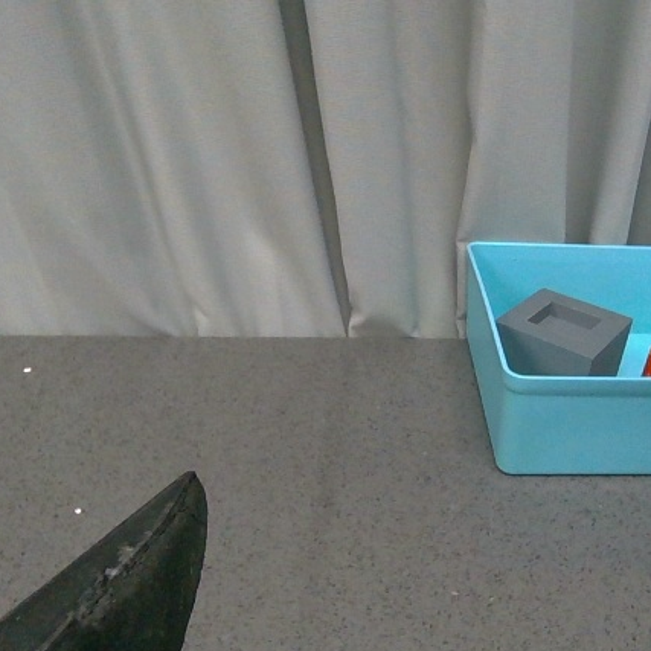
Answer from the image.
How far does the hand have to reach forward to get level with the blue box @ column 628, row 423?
11.4 inches
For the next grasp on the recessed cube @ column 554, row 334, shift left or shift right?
right
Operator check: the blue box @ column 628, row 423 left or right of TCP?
right
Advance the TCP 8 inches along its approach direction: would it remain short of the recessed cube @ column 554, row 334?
yep
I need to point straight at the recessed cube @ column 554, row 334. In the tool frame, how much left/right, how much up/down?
4.8 inches right and 6.1 inches down
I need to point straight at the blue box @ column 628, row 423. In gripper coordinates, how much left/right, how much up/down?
6.4 inches right and 7.3 inches down
